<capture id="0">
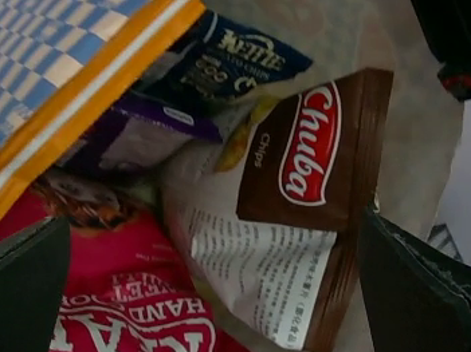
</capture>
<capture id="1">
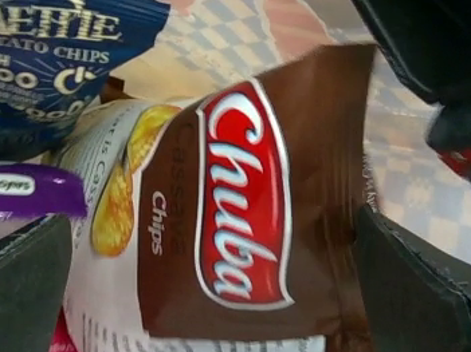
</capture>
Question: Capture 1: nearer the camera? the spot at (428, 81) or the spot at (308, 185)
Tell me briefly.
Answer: That would be the spot at (428, 81).

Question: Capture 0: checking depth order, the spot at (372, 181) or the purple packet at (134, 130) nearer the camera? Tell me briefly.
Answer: The spot at (372, 181) is the nearer one.

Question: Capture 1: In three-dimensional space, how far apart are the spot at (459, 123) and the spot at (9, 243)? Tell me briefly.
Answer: It's about 3.9 inches.

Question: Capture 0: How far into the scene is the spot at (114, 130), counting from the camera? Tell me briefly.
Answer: Approximately 14.2 inches.

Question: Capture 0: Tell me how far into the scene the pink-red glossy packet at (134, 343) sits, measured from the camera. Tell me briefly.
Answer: Estimated at 12.0 inches.

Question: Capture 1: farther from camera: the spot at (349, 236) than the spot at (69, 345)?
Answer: no

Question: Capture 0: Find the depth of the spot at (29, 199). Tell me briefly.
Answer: It's 14.1 inches away.

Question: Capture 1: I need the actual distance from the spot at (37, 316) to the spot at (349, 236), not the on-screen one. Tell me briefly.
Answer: It comes to 3.4 inches.

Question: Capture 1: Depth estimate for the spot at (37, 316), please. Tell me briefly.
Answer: The spot at (37, 316) sits about 4.9 inches away.

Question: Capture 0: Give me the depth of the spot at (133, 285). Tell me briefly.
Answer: Its depth is about 14.1 inches.

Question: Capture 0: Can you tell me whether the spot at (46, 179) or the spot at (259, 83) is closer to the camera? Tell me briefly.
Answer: The spot at (259, 83), I think.

